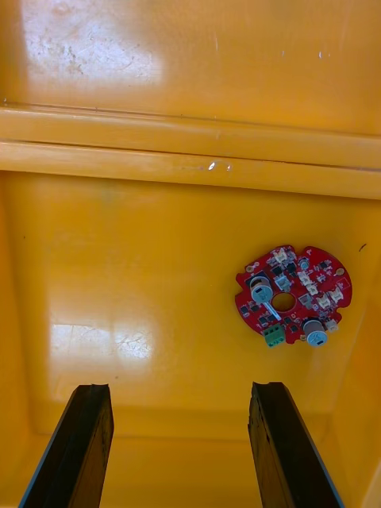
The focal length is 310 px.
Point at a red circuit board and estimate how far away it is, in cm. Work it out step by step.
Location: (329, 286)
Edge pixels: (238, 310), (347, 275)
Span in the image = √((347 − 238)² + (310 − 275)²) = 114 px
True span ≈ 9.0 cm
Depth = focal length × true span / span in the image = 310 × 9.0 / 114 = 24.5 cm
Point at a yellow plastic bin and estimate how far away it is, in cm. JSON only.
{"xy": [132, 177], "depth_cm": 17.3}
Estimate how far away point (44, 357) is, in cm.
28.3
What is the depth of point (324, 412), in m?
0.312
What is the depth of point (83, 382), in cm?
29.4
